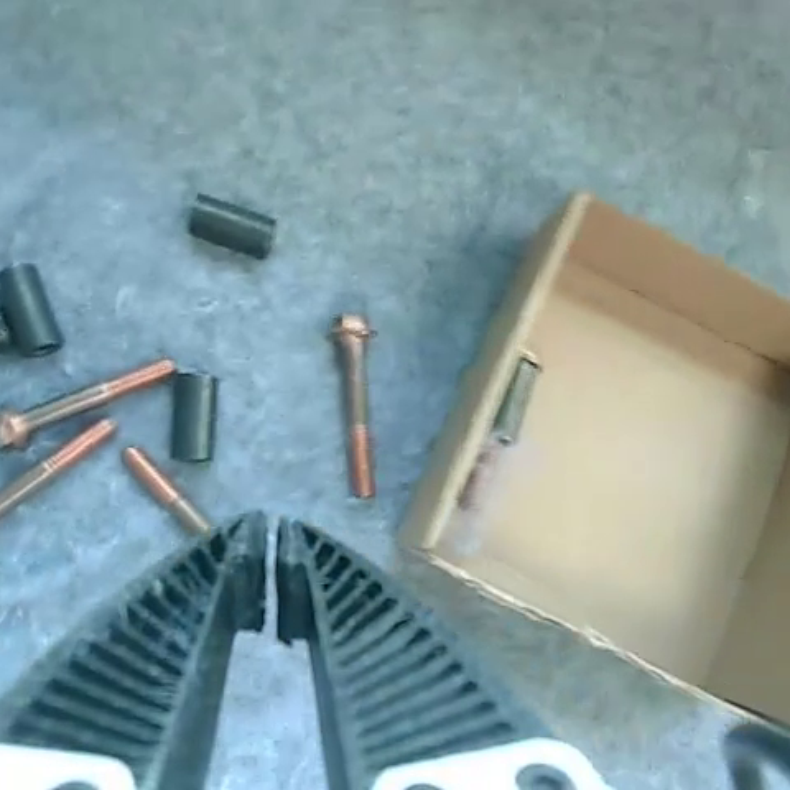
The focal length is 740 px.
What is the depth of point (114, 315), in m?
0.307
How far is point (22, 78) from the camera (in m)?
0.319
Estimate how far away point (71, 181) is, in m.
0.314
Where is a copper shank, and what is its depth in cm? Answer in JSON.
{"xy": [359, 412], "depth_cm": 30.5}
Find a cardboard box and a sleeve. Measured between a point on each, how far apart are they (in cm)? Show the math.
Cardboard box: pixel (761, 621), depth ~ 30.3 cm
Sleeve: pixel (231, 227), depth ~ 30.4 cm
Difference across the image ~ 26.9 cm
Depth difference = 30.4 - 30.3 = 0.1 cm
Straight-line distance = sqrt(difference across the image**2 + depth difference**2) = sqrt(26.9**2 + 0.1**2) = 26.9 cm
